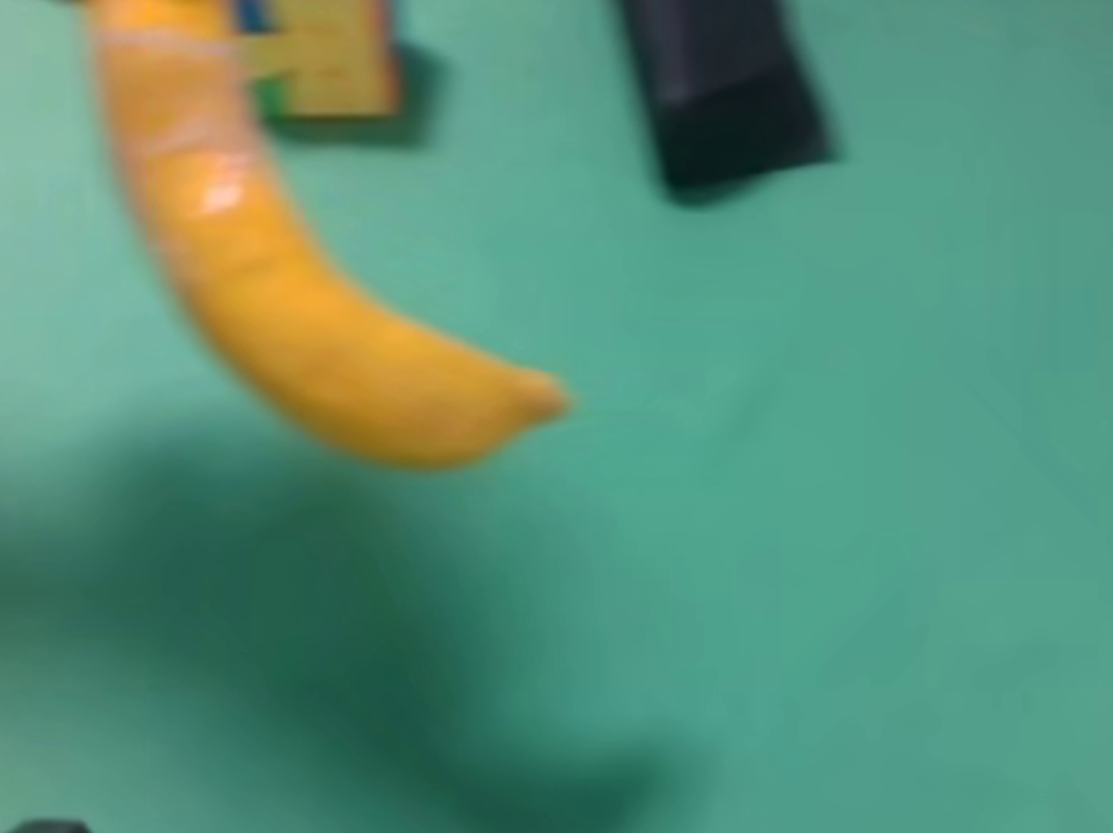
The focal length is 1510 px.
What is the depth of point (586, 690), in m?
0.416
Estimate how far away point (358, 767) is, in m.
0.402
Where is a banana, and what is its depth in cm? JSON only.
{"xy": [254, 268], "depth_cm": 32.7}
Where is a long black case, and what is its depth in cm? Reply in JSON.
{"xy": [710, 33], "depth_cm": 55.1}
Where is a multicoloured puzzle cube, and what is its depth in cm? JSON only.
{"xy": [318, 8], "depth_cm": 56.2}
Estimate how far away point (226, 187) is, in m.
0.331
